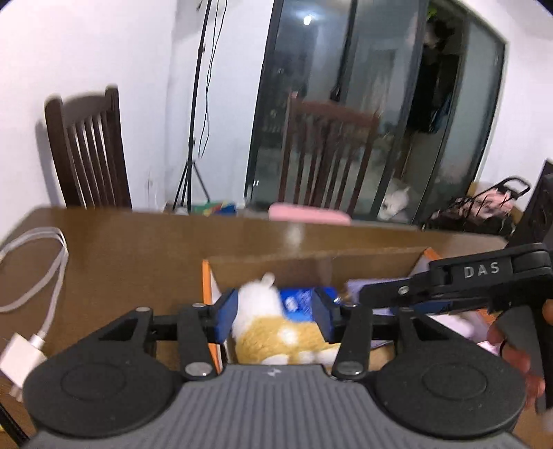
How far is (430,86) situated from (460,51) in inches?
27.27

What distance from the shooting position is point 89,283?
0.917 ft

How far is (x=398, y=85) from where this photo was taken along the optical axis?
5.413 ft

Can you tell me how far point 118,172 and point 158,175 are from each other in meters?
0.795

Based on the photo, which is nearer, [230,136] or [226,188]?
[230,136]

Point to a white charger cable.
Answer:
(56, 292)

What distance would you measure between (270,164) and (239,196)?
1.116ft

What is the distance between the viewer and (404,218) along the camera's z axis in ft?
7.854

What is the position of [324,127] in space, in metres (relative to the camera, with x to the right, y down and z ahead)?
(0.215, -0.450, 1.048)

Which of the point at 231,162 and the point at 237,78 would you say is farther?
the point at 231,162

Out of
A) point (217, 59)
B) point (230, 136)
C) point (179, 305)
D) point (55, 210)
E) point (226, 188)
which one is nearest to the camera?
point (179, 305)

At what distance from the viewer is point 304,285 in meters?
0.318

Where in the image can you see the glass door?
[348, 101]

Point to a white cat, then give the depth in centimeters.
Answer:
(396, 204), 237.6 centimeters

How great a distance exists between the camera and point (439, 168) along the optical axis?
6.802 feet

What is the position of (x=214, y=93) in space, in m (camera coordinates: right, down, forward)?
(-0.385, -0.877, 1.445)

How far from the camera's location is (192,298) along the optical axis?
30.3 centimetres

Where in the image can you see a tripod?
[187,173]

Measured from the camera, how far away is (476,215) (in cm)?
155.2

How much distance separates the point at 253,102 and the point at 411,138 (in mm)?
2158

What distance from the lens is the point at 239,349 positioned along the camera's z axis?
0.214 meters
